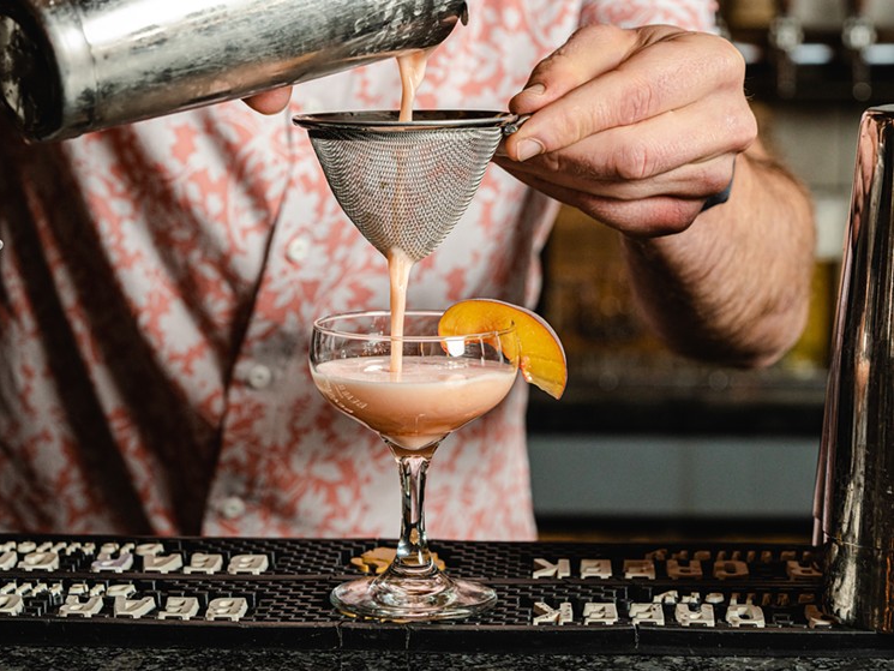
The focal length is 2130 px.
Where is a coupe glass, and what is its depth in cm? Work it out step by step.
Pixel: (411, 436)
Opposite edges: (408, 311), (415, 618)
Size in pixels = √((415 - 408)² + (618 - 311)²) = 307 px
Physical size ≈ 14.4 cm
Depth = focal length · physical size / size in pixels = 2130 · 14.4 / 307 = 99.9 cm
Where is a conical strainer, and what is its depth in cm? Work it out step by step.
Pixel: (406, 171)
Opposite edges: (324, 173), (487, 166)
Size in pixels = √((487 - 324)² + (173 - 166)²) = 163 px
Physical size ≈ 7.7 cm
Depth = focal length · physical size / size in pixels = 2130 · 7.7 / 163 = 100.6 cm
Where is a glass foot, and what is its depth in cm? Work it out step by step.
Pixel: (412, 598)
Opposite edges: (331, 598), (496, 598)
Size in pixels = 496 - 331 = 165 px
Physical size ≈ 7.4 cm
Depth = focal length · physical size / size in pixels = 2130 · 7.4 / 165 = 95.5 cm
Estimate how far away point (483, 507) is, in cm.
135.8
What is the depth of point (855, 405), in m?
0.952
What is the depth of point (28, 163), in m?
1.318
